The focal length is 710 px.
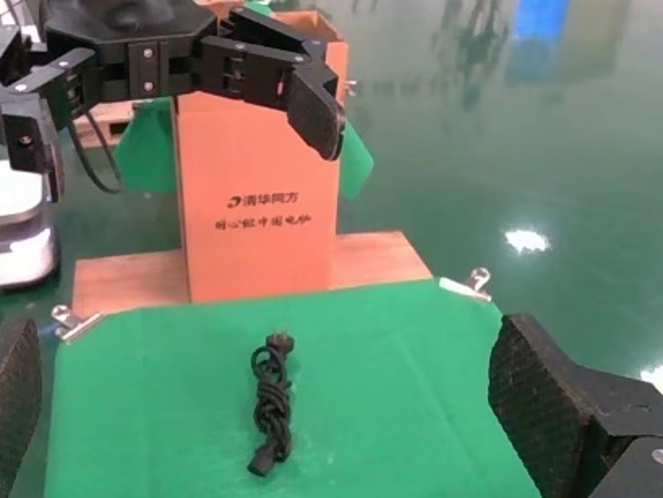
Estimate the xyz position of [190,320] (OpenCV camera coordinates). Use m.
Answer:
(-0.190, 0.095, 0.928)

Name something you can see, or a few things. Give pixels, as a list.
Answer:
- bundled black power cord (273, 409)
- tall cardboard carton (255, 184)

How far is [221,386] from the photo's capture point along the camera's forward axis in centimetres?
81.6

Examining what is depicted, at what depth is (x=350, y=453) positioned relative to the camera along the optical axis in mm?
743

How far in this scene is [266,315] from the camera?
0.952 m

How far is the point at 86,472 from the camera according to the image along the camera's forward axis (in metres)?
0.682

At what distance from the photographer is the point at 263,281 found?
4.842 ft

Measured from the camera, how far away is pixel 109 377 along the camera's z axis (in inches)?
32.03

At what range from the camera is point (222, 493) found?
26.73 inches

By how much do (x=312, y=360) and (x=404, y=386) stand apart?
115mm

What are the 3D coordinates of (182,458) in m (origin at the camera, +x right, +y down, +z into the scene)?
(-0.156, 0.219, 0.713)

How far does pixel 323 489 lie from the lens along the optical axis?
27.48 inches
